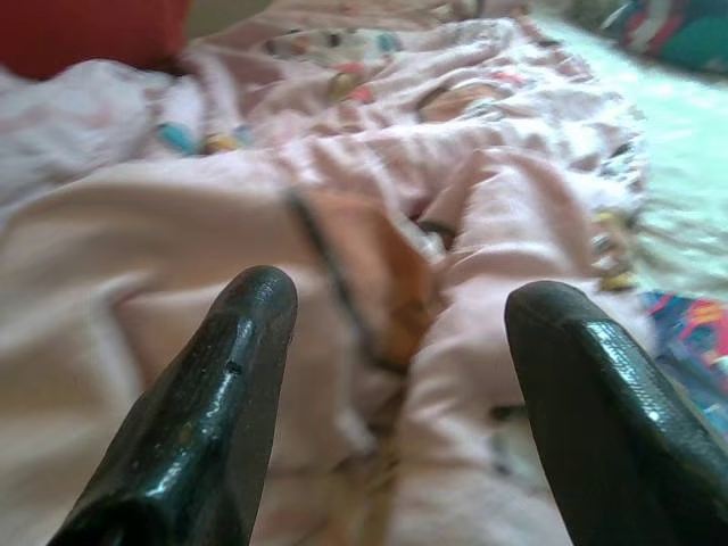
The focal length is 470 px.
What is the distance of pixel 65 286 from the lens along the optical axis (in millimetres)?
179

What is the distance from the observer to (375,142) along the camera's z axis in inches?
15.13

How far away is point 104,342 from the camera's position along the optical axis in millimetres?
175

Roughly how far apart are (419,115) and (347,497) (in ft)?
1.536

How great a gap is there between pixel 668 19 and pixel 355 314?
1111 mm

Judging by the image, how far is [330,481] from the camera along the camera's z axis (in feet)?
0.746

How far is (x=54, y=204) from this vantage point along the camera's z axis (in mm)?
189

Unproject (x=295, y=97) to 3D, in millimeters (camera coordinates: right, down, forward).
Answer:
(-79, -201, 527)

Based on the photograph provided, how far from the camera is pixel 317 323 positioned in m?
0.208

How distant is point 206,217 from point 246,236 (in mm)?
19

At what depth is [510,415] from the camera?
23.6cm

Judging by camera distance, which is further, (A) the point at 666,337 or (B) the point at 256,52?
(B) the point at 256,52

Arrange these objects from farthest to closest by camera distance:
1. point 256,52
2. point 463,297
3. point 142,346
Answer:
point 256,52 > point 463,297 > point 142,346

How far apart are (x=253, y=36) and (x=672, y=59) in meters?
0.895

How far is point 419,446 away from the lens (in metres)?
0.212

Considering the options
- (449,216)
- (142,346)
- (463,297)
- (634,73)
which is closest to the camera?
(142,346)

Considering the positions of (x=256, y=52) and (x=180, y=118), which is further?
(x=256, y=52)

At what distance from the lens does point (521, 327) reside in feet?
0.317

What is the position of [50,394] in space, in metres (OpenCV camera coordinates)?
(-0.112, 0.044, 0.164)

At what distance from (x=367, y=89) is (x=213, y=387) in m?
0.567

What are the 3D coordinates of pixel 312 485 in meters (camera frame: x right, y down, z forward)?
(-0.025, 0.104, 0.221)

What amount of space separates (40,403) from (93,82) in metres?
0.291

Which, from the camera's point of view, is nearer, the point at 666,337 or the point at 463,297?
the point at 463,297
